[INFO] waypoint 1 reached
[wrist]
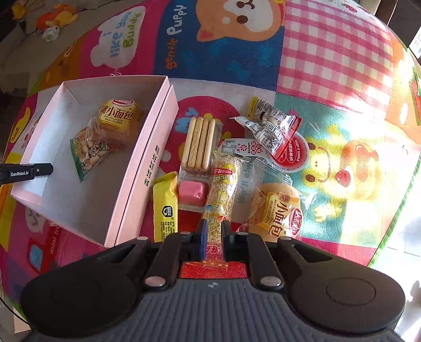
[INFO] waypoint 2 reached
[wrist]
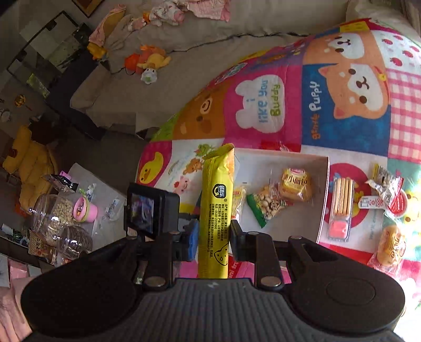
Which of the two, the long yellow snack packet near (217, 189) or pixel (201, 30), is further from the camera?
pixel (201, 30)
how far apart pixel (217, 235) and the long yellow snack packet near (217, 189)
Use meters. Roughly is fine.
0.03 metres
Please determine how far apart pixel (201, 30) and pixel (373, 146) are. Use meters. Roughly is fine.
1.06 metres
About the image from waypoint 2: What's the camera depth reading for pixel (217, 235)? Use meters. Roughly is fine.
0.12 metres
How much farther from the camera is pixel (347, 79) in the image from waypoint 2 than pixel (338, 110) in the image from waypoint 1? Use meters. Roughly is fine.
0.05 metres
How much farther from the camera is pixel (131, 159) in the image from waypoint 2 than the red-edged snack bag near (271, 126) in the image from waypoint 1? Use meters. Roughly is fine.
1.18 metres
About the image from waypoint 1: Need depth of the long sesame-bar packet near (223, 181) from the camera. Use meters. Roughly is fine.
0.20 metres
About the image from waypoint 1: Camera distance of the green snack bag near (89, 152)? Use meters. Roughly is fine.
0.22 metres
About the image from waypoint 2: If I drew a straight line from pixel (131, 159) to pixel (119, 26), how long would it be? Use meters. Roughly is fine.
1.13 metres
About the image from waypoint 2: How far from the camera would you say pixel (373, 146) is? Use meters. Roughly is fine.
0.29 metres
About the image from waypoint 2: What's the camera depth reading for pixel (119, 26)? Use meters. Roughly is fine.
1.10 metres
